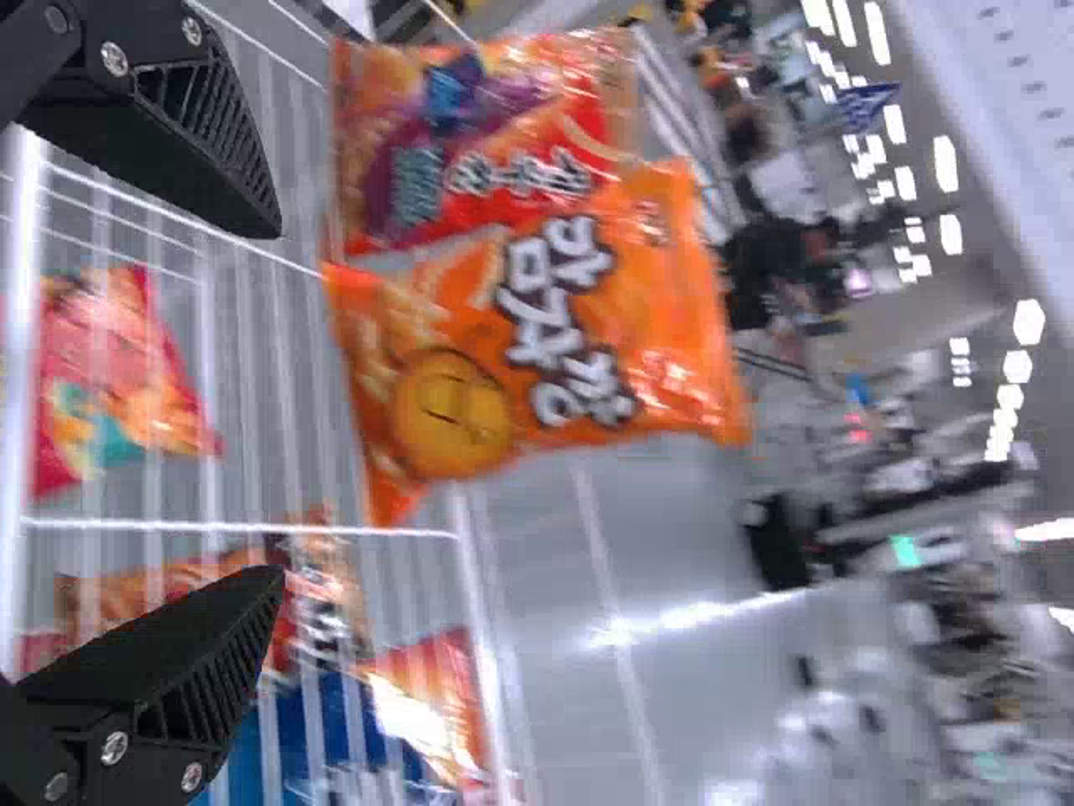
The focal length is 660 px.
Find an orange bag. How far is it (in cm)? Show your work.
Location: (573, 328)
Edges: (349, 383), (719, 299)
Size in pixels = sqrt((719 - 349)^2 + (383 - 299)^2) = 379 px
True size: about 21.2 cm
Depth = focal length * true size / size in pixels = 660 * 21.2 / 379 = 36.9 cm
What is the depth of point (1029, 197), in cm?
29.2
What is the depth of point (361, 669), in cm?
38.2
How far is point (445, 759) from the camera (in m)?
0.379
